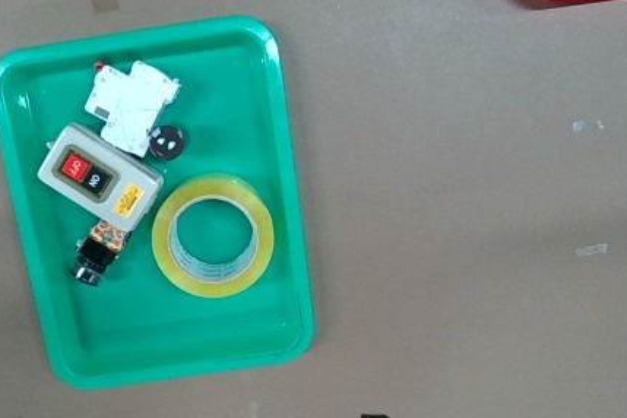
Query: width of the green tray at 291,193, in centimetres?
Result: 26.4 centimetres
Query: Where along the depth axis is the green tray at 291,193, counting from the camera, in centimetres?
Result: 52.7 centimetres
